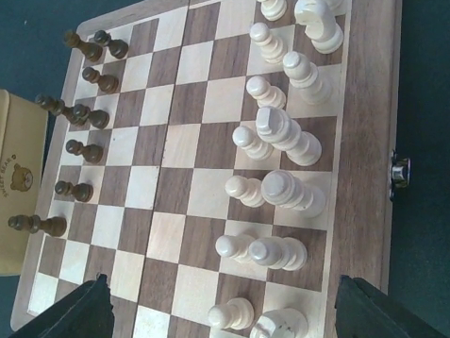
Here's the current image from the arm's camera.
sideways + vertical offset from gripper axis to the dark brown pawn located at 91,51
Measure in cm. Tell me briefly.

I'd say 11.4cm to the left and 2.4cm up.

left or right of the gripper, the board located at 157,213? Tell me briefly.

Left, I think.

What is the depth gap between the gripper fingertips and the board located at 157,213, along the approach direction only in cm? Tell me briefly.

13.9cm forward.

